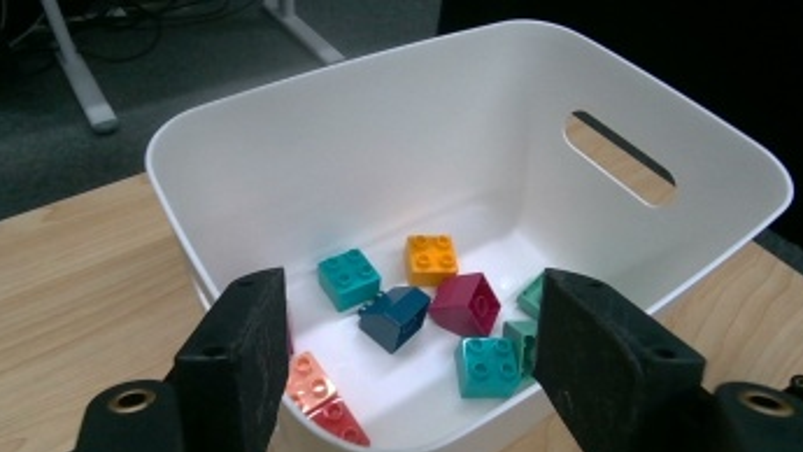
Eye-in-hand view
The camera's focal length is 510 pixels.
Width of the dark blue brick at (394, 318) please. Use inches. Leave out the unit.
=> 1.7
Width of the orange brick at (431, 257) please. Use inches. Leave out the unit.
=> 1.4
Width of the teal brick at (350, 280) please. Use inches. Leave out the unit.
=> 1.4
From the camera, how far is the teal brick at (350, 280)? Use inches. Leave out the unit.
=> 12.7
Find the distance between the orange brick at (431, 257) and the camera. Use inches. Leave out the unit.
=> 13.6
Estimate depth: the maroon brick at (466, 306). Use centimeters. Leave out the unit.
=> 31.3
